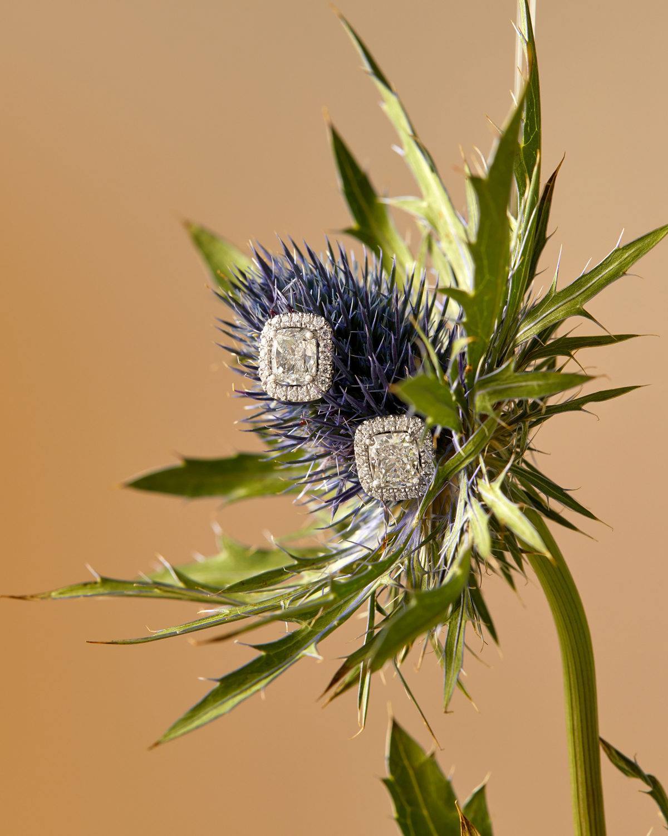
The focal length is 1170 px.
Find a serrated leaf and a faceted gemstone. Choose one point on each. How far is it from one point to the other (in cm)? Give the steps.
Serrated leaf: at (491, 244), depth ≈ 9.7 cm
Faceted gemstone: at (294, 356), depth ≈ 11.6 cm
Offset in the image plane ≈ 1.9 cm
Depth offset = 11.6 - 9.7 = 1.9 cm
Distance = √(offset in the image plane² + depth offset²) = √(1.9² + 1.9²) = 2.7 cm
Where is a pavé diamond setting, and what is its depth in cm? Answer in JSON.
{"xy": [295, 357], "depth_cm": 11.6}
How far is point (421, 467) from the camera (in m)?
0.117
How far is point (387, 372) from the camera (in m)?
0.120
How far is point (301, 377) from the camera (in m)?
0.116
